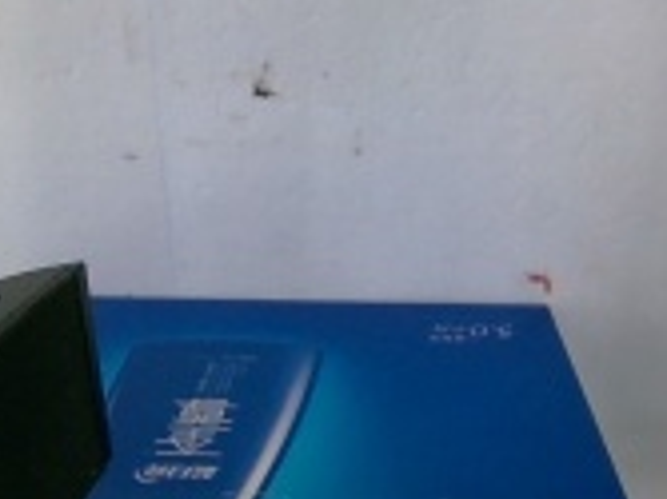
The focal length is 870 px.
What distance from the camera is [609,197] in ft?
1.127

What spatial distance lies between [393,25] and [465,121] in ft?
0.150

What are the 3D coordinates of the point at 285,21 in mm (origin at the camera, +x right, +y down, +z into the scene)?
(-17, -85, 331)

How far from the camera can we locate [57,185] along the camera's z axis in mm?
358

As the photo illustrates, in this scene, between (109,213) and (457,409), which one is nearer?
(457,409)

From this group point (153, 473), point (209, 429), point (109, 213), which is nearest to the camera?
point (153, 473)

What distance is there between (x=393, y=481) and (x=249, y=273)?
0.475 ft

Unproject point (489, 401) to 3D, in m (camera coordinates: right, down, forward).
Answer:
(0.052, 0.050, 0.284)

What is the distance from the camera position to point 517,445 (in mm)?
257

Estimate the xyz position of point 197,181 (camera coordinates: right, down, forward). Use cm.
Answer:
(-5.3, -2.7, 35.3)

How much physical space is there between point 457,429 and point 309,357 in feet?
0.231

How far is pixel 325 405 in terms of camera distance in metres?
0.281

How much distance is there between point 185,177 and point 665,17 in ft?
0.643

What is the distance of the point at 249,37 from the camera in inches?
13.16

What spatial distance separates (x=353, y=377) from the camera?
0.299 meters

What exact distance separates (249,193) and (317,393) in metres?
0.099

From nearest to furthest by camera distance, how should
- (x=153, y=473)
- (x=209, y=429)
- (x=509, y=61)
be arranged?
(x=153, y=473) → (x=209, y=429) → (x=509, y=61)

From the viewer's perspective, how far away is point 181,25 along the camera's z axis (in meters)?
0.335

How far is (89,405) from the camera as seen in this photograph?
0.327 ft

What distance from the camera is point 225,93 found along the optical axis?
1.120ft

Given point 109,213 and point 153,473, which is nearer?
point 153,473

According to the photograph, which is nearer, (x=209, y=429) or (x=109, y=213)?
(x=209, y=429)

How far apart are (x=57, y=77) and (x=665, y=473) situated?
30.8cm
